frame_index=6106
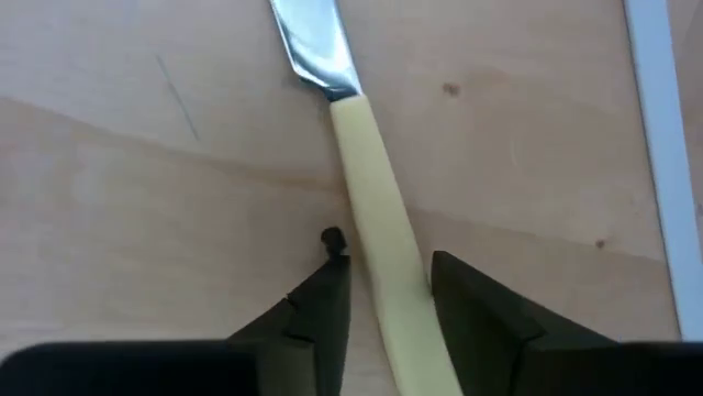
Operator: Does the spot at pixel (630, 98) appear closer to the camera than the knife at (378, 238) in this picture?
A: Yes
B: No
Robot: B
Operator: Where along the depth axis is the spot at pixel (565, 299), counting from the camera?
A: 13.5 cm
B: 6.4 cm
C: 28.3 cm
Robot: A
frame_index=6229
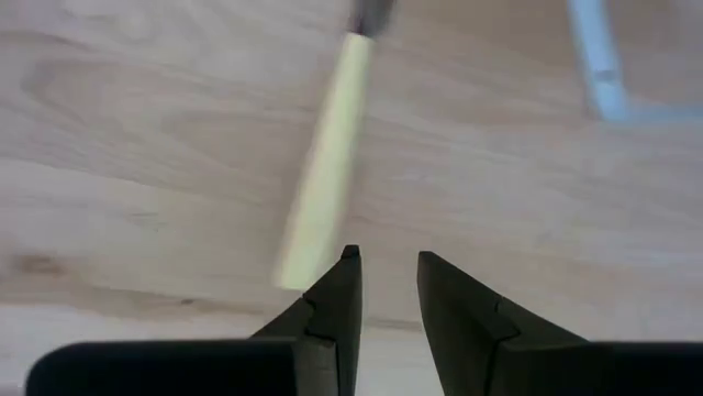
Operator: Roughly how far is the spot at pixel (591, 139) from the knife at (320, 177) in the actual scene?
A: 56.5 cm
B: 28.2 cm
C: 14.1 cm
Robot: C
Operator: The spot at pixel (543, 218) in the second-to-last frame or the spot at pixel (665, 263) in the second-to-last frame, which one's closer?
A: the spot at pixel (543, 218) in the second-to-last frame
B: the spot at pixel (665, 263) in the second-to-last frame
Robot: A
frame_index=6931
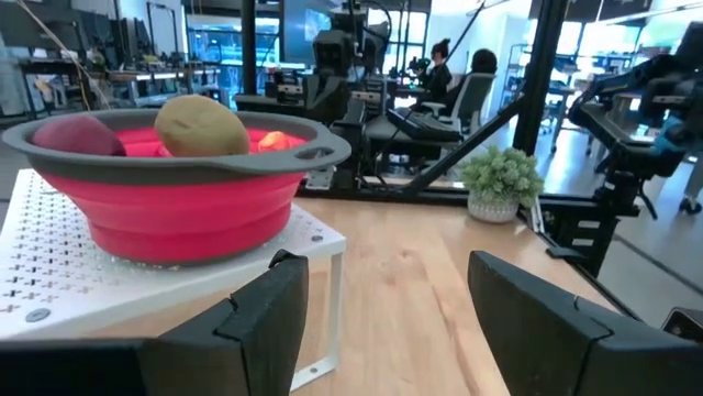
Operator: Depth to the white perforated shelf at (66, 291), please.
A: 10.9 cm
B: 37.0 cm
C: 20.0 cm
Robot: C
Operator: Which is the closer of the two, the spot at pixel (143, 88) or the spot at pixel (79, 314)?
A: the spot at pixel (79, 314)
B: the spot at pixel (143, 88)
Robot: A
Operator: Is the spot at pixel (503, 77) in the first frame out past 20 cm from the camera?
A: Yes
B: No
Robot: B
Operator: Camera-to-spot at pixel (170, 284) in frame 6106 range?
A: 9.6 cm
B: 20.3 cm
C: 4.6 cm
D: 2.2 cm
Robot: A
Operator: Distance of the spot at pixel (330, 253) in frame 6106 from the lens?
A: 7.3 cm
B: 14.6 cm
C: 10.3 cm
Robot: C
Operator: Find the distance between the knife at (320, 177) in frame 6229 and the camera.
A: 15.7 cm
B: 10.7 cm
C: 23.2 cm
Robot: A
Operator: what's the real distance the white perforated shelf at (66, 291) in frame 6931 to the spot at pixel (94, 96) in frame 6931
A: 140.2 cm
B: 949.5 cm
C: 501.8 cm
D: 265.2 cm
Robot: C
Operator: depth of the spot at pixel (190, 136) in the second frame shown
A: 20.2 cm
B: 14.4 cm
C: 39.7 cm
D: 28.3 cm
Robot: B
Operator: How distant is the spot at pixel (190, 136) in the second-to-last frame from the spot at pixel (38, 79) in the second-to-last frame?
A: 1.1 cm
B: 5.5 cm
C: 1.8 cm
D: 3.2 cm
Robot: B
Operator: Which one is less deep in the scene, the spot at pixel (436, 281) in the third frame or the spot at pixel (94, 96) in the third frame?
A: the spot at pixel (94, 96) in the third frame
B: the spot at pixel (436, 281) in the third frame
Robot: B
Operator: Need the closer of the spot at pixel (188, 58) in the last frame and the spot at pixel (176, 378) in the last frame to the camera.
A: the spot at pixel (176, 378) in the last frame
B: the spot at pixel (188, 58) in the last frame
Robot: A
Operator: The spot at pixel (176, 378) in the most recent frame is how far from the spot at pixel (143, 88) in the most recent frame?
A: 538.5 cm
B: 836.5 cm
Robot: A
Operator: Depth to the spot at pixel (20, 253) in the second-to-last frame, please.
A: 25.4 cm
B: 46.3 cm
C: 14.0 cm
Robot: C
